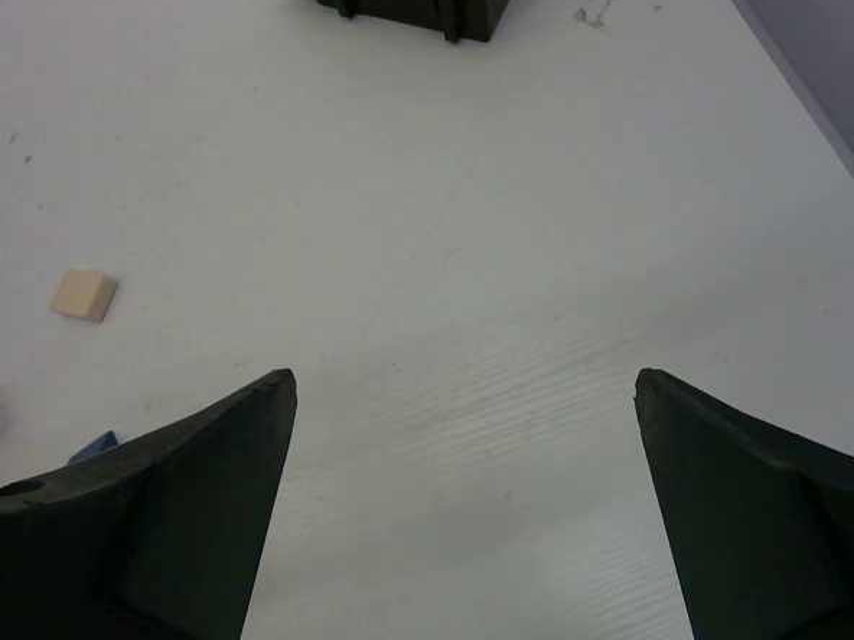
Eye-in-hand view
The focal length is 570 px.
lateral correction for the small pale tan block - left
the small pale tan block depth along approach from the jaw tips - 0.153 metres
